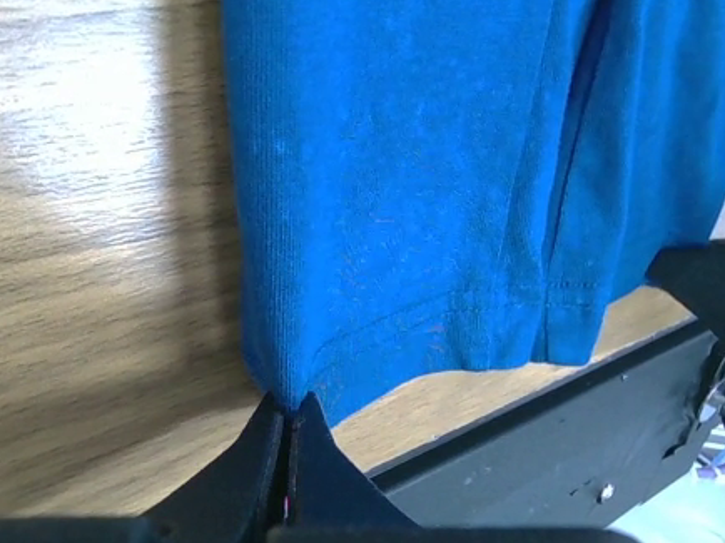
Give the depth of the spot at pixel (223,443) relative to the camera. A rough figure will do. 6 inches
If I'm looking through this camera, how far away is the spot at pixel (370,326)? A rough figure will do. 7 inches
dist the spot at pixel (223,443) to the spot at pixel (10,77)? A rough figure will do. 4 inches
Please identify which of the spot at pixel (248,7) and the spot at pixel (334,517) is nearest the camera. the spot at pixel (334,517)
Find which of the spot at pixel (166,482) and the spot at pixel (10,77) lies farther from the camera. the spot at pixel (166,482)
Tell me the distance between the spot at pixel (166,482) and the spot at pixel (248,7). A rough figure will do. 4 inches
